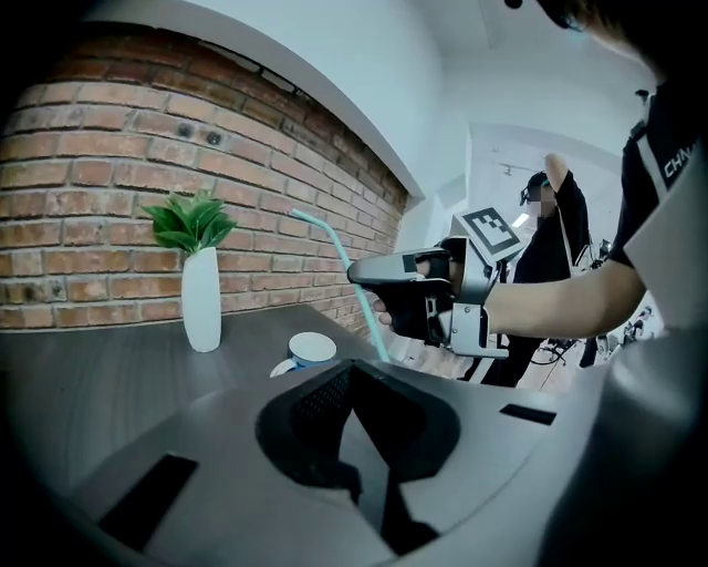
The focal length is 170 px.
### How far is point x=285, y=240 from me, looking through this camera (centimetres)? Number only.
49.7

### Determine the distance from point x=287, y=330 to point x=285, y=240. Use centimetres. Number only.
27.2

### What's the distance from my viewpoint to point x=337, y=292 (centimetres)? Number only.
77.6

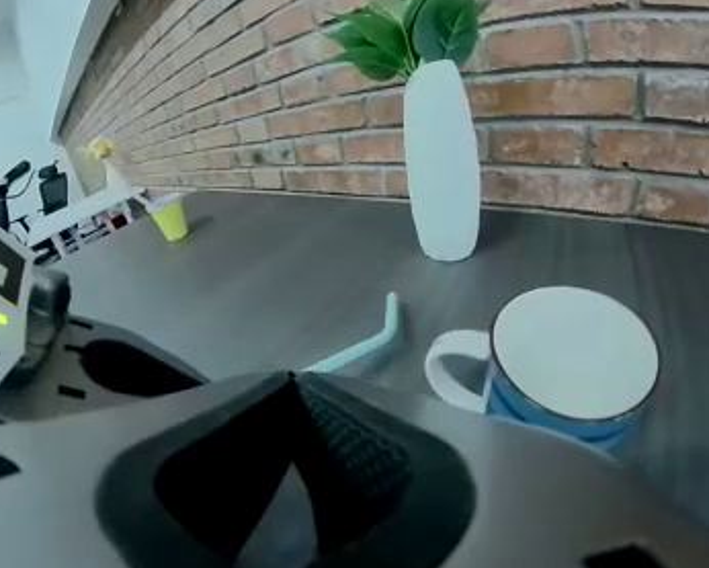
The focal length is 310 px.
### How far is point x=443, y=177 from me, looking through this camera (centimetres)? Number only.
29.5

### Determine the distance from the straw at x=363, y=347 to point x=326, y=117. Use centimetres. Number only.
41.1

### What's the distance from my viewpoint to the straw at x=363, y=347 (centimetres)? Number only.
26.6

